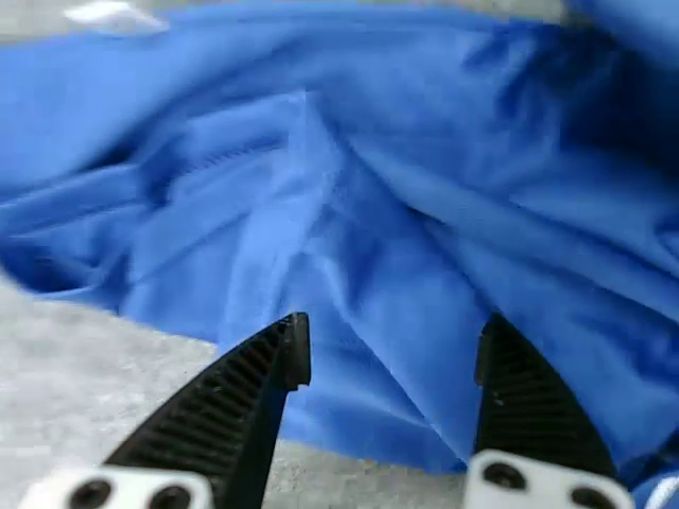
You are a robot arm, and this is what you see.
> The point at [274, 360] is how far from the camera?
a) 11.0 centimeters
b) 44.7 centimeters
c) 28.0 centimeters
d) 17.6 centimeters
a
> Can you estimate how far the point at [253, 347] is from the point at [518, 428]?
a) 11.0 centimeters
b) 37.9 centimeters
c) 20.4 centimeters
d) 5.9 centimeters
d
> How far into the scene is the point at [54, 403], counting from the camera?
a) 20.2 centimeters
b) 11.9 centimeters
a
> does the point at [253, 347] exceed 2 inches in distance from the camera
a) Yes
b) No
a
